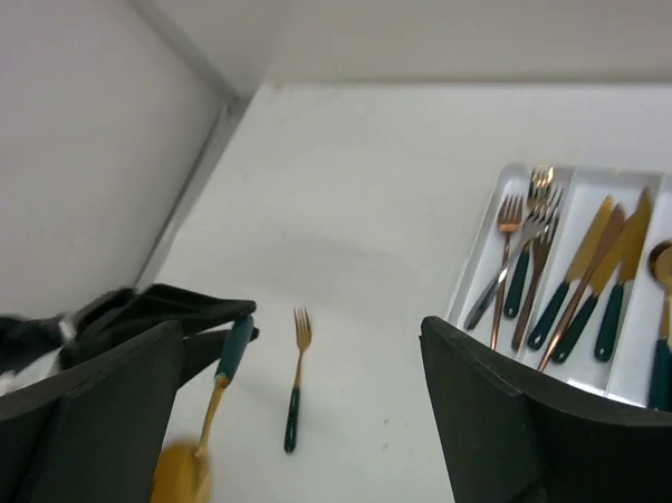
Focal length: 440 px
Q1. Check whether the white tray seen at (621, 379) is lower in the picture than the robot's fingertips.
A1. yes

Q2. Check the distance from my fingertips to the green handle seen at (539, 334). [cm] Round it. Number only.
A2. 40

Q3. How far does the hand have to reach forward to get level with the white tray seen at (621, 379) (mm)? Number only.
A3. 105

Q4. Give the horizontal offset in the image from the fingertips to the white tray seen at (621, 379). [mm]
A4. right 296

